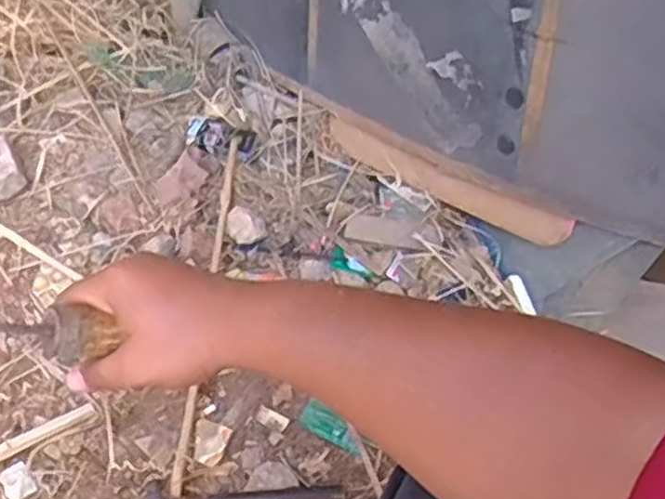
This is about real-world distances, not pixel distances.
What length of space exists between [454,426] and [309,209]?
783 mm

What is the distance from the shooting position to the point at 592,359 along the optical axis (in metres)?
0.344

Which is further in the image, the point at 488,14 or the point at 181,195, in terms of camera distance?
the point at 181,195

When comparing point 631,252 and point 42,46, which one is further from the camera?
point 42,46

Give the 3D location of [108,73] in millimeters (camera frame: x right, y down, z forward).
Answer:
(-392, -302, 1313)

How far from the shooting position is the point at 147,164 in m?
1.177

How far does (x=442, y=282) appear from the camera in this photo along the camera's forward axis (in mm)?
1037

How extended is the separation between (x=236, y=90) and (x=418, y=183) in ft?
1.279

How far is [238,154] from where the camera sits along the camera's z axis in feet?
3.918

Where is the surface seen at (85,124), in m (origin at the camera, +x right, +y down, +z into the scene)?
(-0.415, -0.207, 1.252)

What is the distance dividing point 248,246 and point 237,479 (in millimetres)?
368

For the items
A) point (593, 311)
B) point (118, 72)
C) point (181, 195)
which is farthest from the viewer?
point (118, 72)

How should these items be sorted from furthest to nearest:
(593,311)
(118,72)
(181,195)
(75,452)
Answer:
(118,72) > (181,195) > (593,311) > (75,452)

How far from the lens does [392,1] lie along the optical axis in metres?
1.015

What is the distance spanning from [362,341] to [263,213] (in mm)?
757

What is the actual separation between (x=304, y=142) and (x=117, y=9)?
0.505 m

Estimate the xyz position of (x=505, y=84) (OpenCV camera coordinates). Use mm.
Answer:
(211, -199, 923)

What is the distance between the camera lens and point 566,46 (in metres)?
0.855

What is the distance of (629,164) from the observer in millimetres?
886

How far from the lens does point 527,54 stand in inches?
34.95

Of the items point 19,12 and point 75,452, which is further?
point 19,12

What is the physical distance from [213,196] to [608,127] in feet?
1.888

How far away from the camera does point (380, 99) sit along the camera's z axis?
43.72 inches
